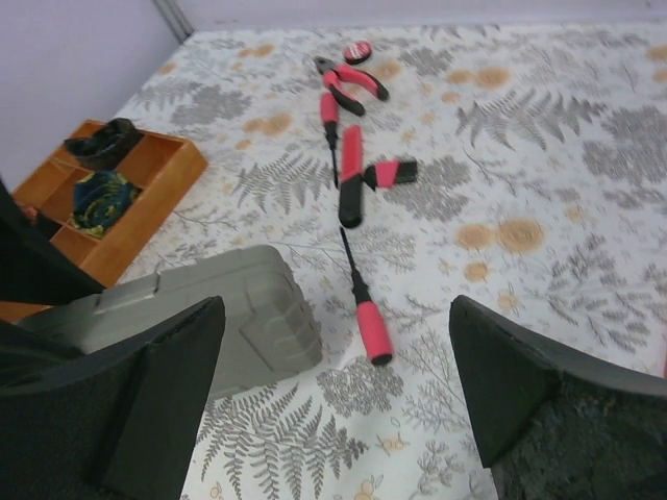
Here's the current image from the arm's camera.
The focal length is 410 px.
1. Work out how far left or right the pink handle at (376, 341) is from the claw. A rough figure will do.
33 mm right, approximately.
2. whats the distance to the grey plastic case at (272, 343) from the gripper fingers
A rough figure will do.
Something like 131 mm.
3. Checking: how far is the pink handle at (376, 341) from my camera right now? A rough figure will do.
338 mm.
